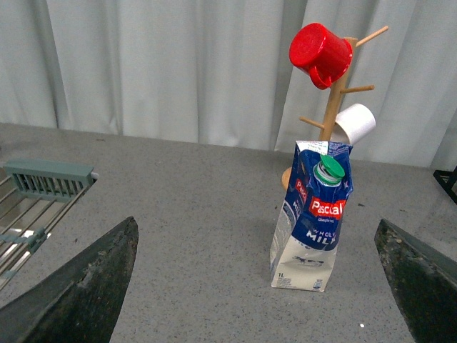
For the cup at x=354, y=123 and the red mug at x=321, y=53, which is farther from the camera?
the cup

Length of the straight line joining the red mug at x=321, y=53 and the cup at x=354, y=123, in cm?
16.8cm

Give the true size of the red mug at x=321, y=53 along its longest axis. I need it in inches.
3.6in

